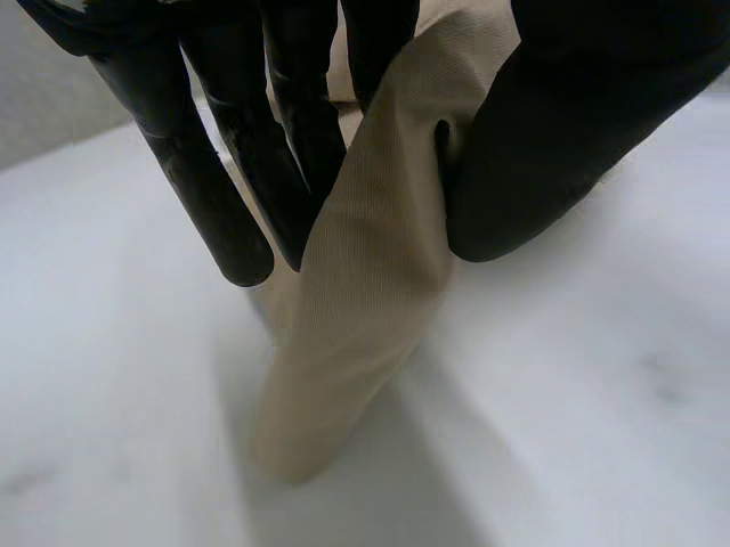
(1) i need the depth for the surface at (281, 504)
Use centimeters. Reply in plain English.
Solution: From the viewpoint of this photo, the surface at (281, 504) is 16.9 centimeters away.
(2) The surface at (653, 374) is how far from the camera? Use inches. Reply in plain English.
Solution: The surface at (653, 374) lies at roughly 6.9 inches from the camera.
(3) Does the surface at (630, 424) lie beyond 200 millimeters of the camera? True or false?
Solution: False
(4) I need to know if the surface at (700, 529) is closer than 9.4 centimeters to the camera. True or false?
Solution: False
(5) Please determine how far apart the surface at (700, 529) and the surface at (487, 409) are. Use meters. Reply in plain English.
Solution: From the surface at (700, 529) to the surface at (487, 409) it is 0.072 meters.
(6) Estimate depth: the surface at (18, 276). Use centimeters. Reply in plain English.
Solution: From where the picture was taken, the surface at (18, 276) is about 36.9 centimeters away.
